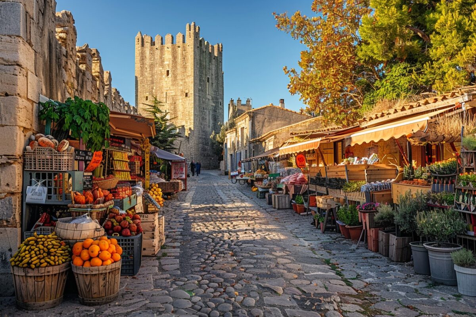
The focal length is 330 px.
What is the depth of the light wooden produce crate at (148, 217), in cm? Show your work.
Opposite edges: (140, 218), (158, 217)
Actual size ≈ 30.9 cm
Apparent size = √((158 - 140)² + (218 - 217)²) = 18 px
Depth = focal length · actual size / apparent size = 330 · 30.9 / 18 = 566.5 cm
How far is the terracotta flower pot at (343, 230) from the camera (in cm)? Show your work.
Opposite edges: (339, 220), (346, 239)
Actual size ≈ 40.4 cm
Apparent size = √((346 - 339)² + (239 - 220)²) = 20 px
Depth = focal length · actual size / apparent size = 330 · 40.4 / 20 = 666.6 cm
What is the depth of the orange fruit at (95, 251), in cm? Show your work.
Opposite edges: (93, 244), (93, 257)
Actual size ≈ 14.4 cm
Apparent size = 257 - 244 = 13 px
Depth = focal length · actual size / apparent size = 330 · 14.4 / 13 = 365.5 cm
